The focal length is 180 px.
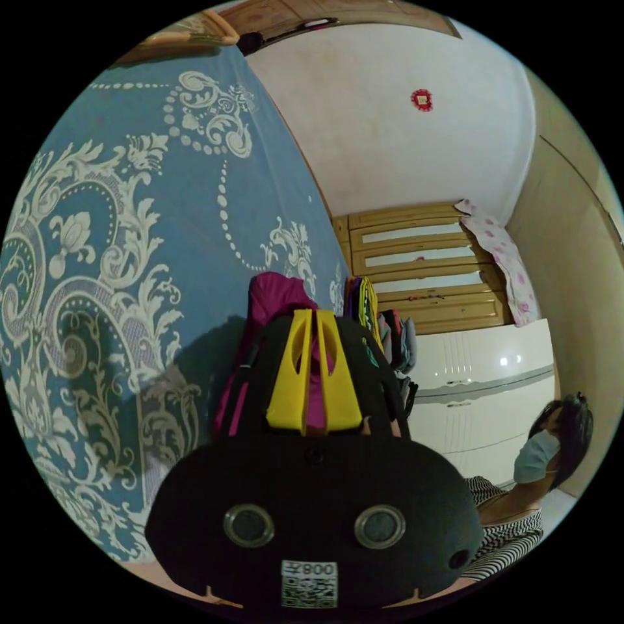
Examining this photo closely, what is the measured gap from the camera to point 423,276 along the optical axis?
92.40 inches

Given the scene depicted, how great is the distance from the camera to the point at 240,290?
1.167ft

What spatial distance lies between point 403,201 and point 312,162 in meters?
1.72

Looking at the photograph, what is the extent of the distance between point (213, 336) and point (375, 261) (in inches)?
112.00

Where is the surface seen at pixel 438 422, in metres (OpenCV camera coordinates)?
(1.429, 1.208, 1.596)

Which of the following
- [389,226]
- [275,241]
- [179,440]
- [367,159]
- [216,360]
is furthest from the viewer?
[389,226]

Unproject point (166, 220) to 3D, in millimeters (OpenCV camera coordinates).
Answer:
(-222, -146, 197)

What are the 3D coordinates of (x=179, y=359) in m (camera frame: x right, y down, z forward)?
(-0.196, 0.061, 0.218)

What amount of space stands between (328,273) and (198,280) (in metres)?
0.74

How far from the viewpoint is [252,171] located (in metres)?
0.37

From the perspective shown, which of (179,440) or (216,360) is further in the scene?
(216,360)

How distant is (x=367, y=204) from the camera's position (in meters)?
2.91

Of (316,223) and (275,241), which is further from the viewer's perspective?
(316,223)

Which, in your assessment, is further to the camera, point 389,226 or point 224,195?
point 389,226

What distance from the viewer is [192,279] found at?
9.80 inches

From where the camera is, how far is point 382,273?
103.08 inches

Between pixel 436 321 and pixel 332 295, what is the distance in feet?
6.11

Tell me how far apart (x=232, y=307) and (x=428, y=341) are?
7.498ft

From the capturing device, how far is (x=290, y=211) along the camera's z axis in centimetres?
56.8

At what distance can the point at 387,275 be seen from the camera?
8.465 feet

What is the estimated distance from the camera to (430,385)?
1.78m

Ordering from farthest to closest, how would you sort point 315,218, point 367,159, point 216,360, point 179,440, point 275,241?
point 367,159 > point 315,218 > point 275,241 > point 216,360 > point 179,440

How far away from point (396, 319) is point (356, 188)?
7.787ft
